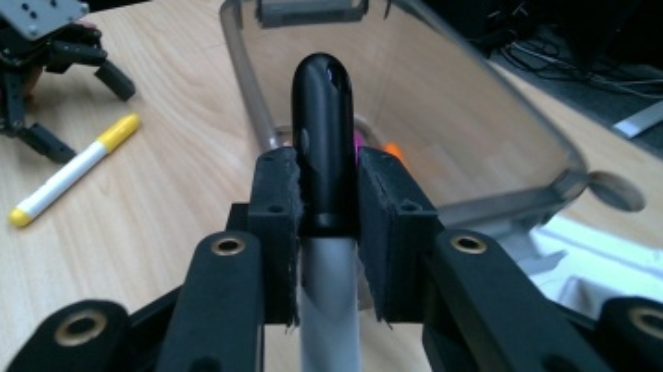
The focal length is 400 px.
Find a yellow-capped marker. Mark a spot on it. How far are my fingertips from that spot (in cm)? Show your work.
Where the fingertips would meet: pixel (323, 183), depth ≈ 11.2 cm
Yellow-capped marker: pixel (121, 128), depth ≈ 36.3 cm
Forward = object depth − fingertip depth = 36.3 − 11.2 = 25.1 cm
Right of the fingertips ≈ -16.3 cm
Down from the fingertips ≈ -3.1 cm
Total distance = √(forward² + right² + down²) = √(25.1² + (-16.3)² + (-3.1)²) = 30.1 cm
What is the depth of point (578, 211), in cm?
35.0
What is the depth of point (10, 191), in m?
0.324
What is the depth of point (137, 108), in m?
0.407
